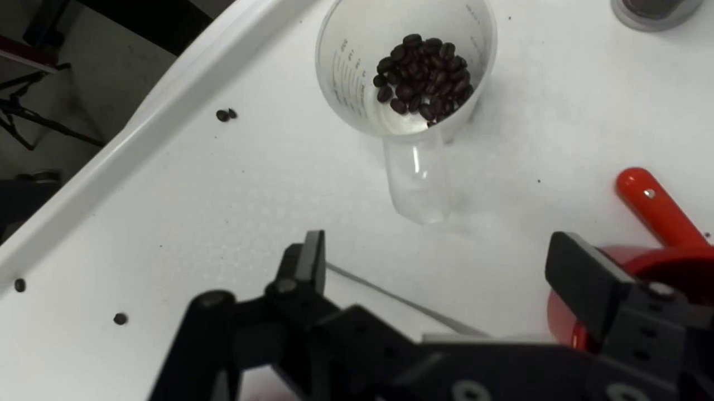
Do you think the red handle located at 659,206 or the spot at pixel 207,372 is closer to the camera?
the spot at pixel 207,372
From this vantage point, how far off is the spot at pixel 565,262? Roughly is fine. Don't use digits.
one hundred forty-six millimetres
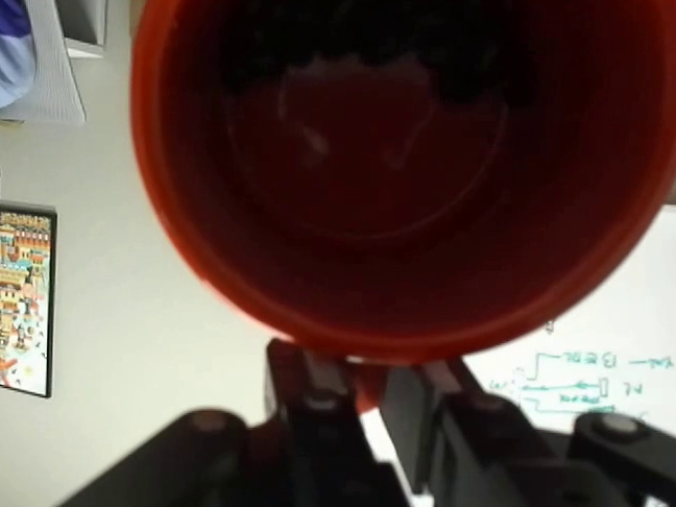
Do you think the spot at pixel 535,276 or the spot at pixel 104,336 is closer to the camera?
the spot at pixel 535,276
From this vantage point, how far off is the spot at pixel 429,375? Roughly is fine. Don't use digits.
one hundred forty-five millimetres
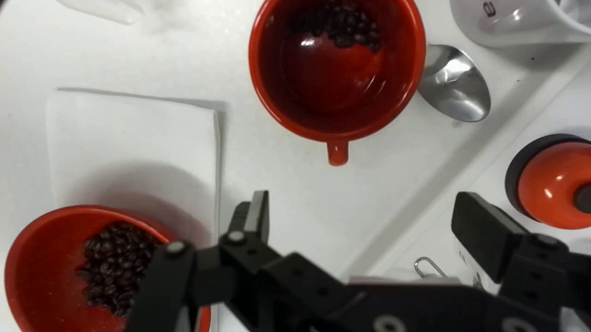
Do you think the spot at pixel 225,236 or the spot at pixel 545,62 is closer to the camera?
the spot at pixel 225,236
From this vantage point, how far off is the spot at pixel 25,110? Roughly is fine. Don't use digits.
two hundred eighty-four millimetres
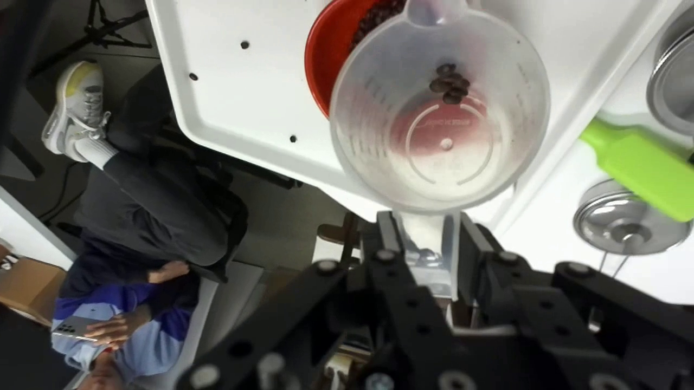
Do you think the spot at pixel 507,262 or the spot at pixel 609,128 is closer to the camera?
the spot at pixel 507,262
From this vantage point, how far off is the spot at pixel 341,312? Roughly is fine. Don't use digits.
one hundred nineteen millimetres
